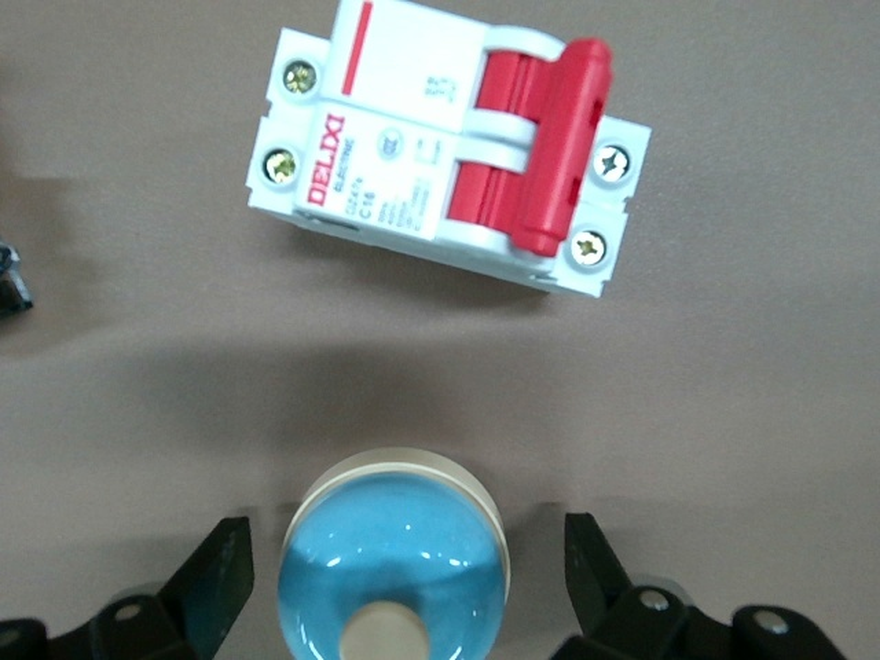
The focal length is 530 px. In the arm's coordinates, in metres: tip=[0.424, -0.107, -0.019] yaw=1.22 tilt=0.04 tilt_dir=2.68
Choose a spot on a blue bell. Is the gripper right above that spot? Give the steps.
Blue bell: at (395, 557)
Where the gripper would land: (408, 525)
Offset right in the image ≈ -0.002 m
Offset up in the image ≈ 0.010 m, after correcting for the viewing angle (in raw pixels, the point is below the landing spot)
Image right, in the arm's axes = (cos(yaw), sin(yaw)) = (cos(1.22), sin(1.22)) = (0.344, 0.939)
Image up, in the arm's axes = (-sin(yaw), cos(yaw)) = (-0.939, 0.344)
Move = offset right · image right + offset up · image up = -0.002 · (0.344, 0.939) + 0.010 · (-0.939, 0.344) = (-0.010, 0.002) m
New position = tip + move = (0.424, -0.107) + (-0.010, 0.002) = (0.414, -0.105) m
Length of the move = √((-0.010)² + 0.002²) = 0.010 m
Lined up (within 0.02 m)? 0.010 < 0.02, so yes
